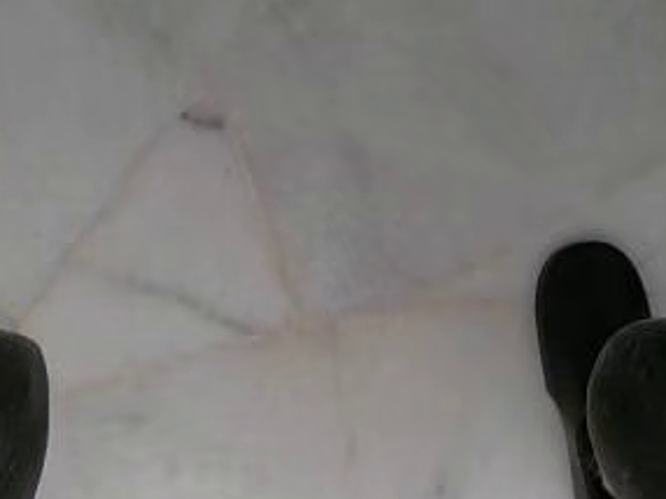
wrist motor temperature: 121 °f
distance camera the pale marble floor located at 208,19 67.2 centimetres.
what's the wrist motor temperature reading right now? the wrist motor is reading 121 °f.
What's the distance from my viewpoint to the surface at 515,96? 64.9 centimetres.
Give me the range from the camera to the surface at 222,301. 67.3 centimetres.
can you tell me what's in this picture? it's a slightly blurry view of a pale, marble-like surface with brownish and grey veins, with dark rounded gripper parts showing at the left and right edges.
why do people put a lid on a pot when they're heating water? the lid traps heat and steam, so the water boils faster.
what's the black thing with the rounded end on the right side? it looks like part of the robot's gripper, probably one of its fingers.
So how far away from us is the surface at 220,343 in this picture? 67.3 centimetres.
